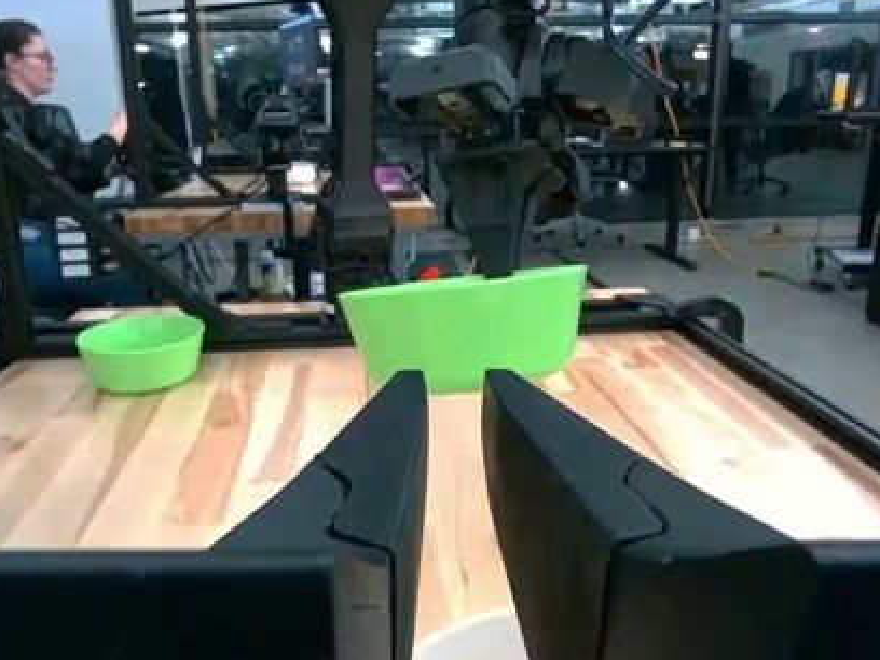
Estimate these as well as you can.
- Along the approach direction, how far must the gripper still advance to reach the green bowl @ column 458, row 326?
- approximately 16.9 cm
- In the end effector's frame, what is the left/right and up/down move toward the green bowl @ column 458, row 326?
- right 1.3 cm, down 5.9 cm
